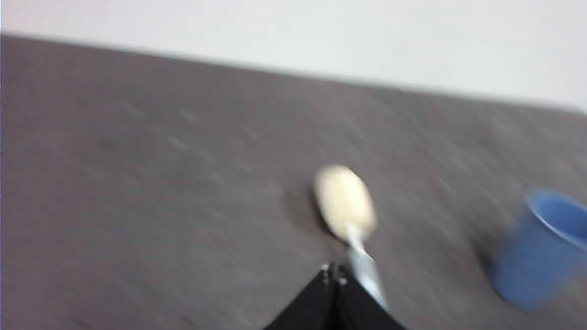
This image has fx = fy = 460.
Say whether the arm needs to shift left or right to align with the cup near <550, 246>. Right.
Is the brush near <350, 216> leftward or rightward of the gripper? Right.
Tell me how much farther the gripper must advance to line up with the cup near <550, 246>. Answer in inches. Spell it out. Eleven inches.
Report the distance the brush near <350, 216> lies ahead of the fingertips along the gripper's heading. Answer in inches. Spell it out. Fourteen inches.
